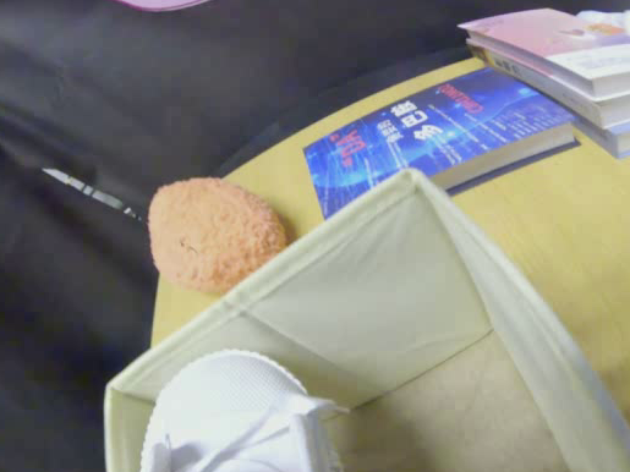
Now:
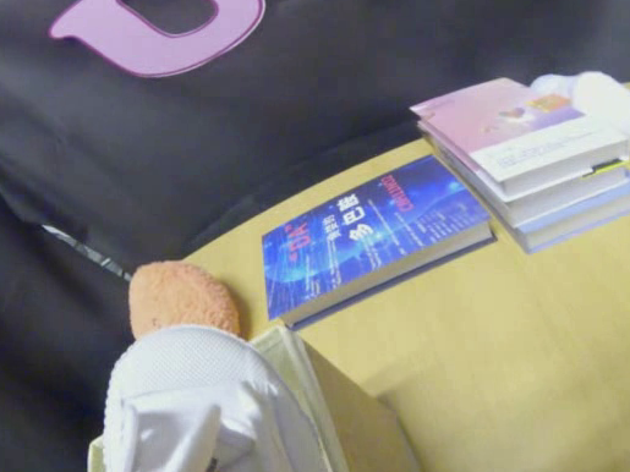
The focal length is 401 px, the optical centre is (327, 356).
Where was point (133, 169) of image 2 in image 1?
[147, 100]
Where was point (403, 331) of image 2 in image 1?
[497, 236]
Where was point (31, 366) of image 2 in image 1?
[36, 319]
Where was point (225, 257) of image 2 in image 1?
[259, 178]
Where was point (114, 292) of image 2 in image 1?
[128, 232]
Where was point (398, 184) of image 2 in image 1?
[459, 90]
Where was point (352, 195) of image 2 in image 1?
[407, 102]
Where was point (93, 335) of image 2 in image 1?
[105, 277]
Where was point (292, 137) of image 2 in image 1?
[324, 60]
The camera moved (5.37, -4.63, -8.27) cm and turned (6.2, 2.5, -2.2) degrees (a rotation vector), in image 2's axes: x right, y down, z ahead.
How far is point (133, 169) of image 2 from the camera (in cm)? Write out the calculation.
In image 1: (147, 100)
Lens distortion: too large to triangulate
Depth by eye ≈ 59.4 cm
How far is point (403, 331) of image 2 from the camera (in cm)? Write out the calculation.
In image 1: (497, 236)
Lens distortion: too large to triangulate
Depth by eye ≈ 38.8 cm
